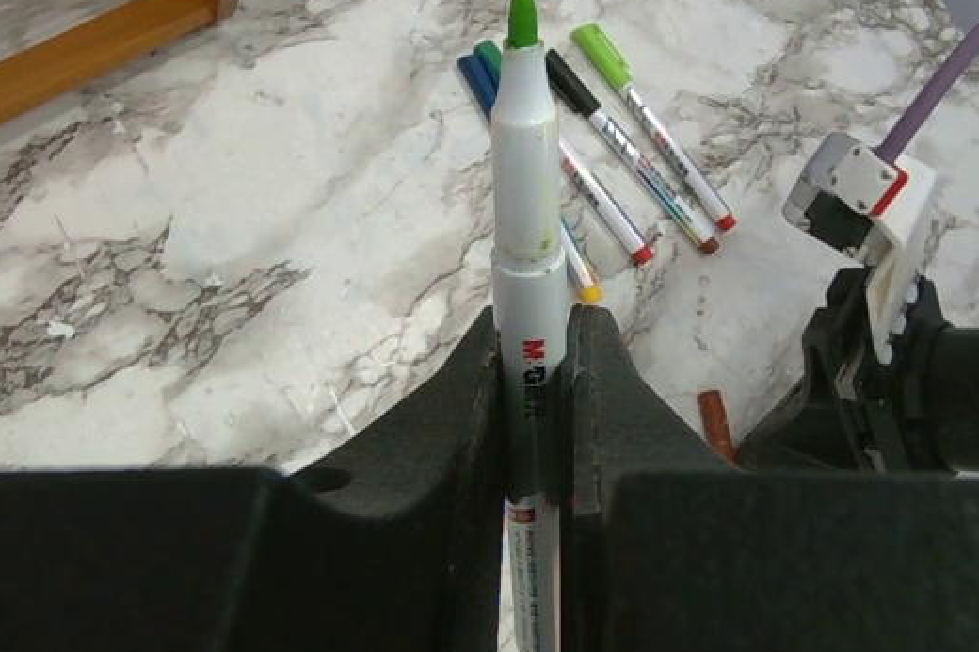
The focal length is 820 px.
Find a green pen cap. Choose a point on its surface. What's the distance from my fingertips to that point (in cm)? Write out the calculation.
Where the fingertips would meet: pixel (543, 325), depth ≈ 14.9 cm
Green pen cap: pixel (590, 34), depth ≈ 45.9 cm
Ahead = object depth − fingertip depth = 45.9 − 14.9 = 31.0 cm
Right of the fingertips ≈ 1.1 cm
Down from the fingertips ≈ -12.4 cm
Distance = √(ahead² + right² + down²) = √(31.0² + 1.1² + (-12.4)²) = 33.4 cm
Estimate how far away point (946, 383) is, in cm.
30.7
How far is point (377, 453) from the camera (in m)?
0.08
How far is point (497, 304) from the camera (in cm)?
11.2
